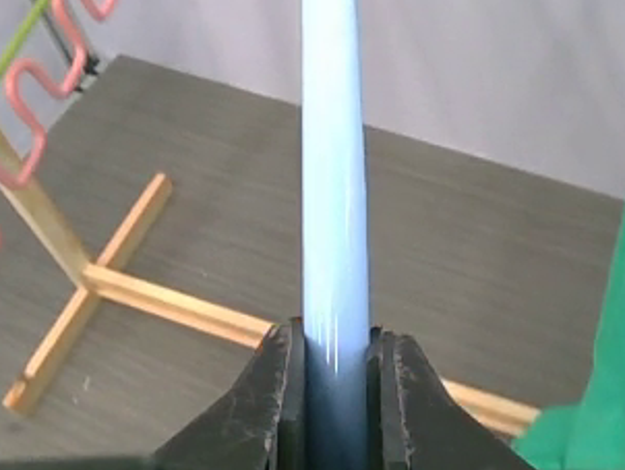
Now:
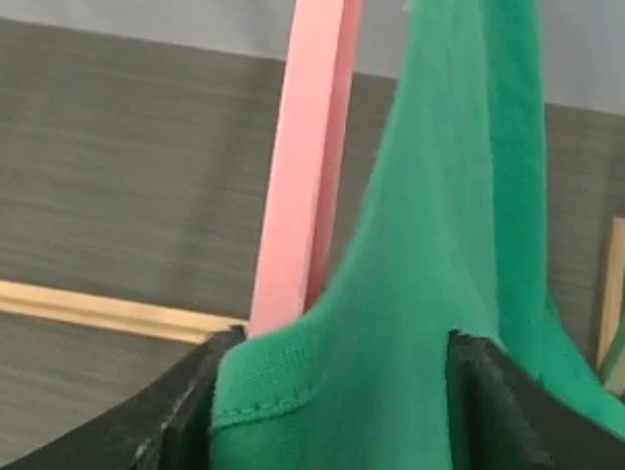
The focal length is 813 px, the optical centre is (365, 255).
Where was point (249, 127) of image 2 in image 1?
[445, 211]
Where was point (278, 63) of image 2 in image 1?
[476, 159]
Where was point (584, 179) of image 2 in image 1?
out of view
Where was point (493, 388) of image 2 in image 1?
on the gripper
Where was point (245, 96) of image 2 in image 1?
[444, 184]
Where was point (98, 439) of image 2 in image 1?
on the gripper
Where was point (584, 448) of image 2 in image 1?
on the gripper
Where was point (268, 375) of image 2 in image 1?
moved
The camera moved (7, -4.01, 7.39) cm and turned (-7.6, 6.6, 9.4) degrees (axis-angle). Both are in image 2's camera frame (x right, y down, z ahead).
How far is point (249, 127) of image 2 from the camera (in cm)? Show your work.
In image 1: (445, 211)
Lens distortion: small
Corrected for the turn = (445, 211) rotated by (7.6, -6.6, -9.4) degrees = (335, 97)
Parallax in x = 335 − 249 = 86 px
Pixels from centre = 335 − 365 = -30 px
Depth = (focal length × move right − pixels from centre × move ahead) / parallax = (813 × 7 − (-30) × 7.39) / 86 = (5691 − (-221.7)) / 86 = 5912.7 / 86 = 68.8 cm
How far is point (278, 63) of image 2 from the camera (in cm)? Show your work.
In image 1: (476, 159)
Lens distortion: small
Corrected for the turn = (476, 159) rotated by (7.6, -6.6, -9.4) degrees = (357, 39)
Parallax in x = 357 − 278 = 79 px
Pixels from centre = 357 − 365 = -8 px
Depth = (focal length × move right − pixels from centre × move ahead) / parallax = (813 × 7 − (-8) × 7.39) / 79 = (5691 − (-59.12)) / 79 = 5750.12 / 79 = 72.8 cm
